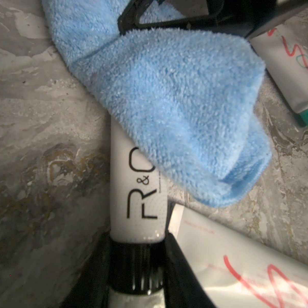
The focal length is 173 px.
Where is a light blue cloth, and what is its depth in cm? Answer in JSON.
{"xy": [179, 106], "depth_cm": 9.1}
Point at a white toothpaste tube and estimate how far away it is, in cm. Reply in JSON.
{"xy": [137, 192], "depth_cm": 8.7}
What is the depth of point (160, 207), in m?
0.087
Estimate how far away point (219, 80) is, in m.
0.087
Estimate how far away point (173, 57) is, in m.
0.091
